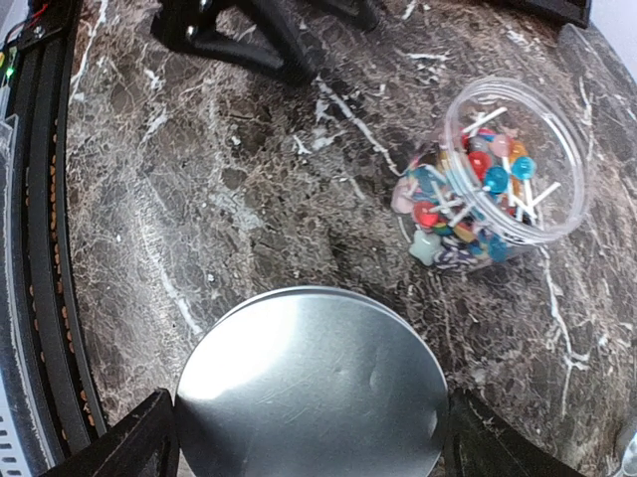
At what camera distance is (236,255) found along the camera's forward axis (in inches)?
8.19

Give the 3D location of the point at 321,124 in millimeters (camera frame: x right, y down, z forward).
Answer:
(9, -82, 235)

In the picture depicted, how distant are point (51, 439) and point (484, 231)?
31.0 centimetres

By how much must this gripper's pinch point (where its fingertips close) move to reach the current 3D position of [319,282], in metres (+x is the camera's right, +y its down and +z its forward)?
(0.006, -0.025, 0.113)

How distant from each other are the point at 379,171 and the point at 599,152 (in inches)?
10.10

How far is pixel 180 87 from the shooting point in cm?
23.8

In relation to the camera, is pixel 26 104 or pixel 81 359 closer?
pixel 81 359

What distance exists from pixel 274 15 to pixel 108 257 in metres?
0.178

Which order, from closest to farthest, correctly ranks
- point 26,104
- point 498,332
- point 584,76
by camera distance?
point 498,332
point 26,104
point 584,76

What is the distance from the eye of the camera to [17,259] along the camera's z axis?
193 millimetres

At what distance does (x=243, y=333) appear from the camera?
89 millimetres

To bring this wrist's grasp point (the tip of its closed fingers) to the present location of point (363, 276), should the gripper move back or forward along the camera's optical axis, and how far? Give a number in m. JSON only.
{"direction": "forward", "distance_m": 0.116}

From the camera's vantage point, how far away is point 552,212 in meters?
0.232

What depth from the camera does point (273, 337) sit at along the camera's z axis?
0.292 ft

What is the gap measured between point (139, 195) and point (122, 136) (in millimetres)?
55

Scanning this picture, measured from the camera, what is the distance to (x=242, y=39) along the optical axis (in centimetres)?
25.5

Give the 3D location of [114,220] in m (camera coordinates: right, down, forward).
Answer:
(-0.133, -0.013, 0.208)

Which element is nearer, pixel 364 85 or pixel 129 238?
pixel 129 238

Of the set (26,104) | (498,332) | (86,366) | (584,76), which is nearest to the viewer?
(86,366)

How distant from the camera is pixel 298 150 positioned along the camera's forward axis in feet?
0.751

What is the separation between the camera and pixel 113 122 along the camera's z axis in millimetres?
227

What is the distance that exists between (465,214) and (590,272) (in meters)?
0.180

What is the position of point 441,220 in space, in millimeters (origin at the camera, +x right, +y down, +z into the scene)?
(72, -10, 177)

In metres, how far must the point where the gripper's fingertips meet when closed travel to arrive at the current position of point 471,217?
0.119

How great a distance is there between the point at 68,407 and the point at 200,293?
13.0cm

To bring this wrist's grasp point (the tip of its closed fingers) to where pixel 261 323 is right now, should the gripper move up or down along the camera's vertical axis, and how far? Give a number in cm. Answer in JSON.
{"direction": "up", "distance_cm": 2.9}
